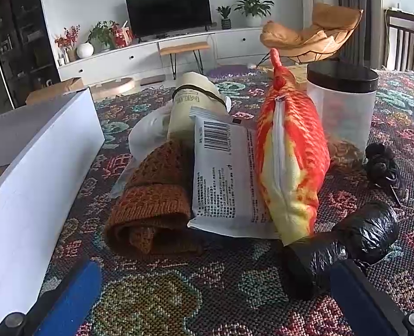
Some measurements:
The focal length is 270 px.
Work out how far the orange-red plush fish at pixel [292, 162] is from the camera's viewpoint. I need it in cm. 20.2 cm.
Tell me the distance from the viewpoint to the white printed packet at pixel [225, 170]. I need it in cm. 24.0 cm.
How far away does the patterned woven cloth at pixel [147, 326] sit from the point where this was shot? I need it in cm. 17.7 cm.
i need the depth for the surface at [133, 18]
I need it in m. 2.517 m.
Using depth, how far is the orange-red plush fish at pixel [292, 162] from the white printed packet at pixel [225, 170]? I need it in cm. 6.2 cm.
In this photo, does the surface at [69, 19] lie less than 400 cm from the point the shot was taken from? Yep.
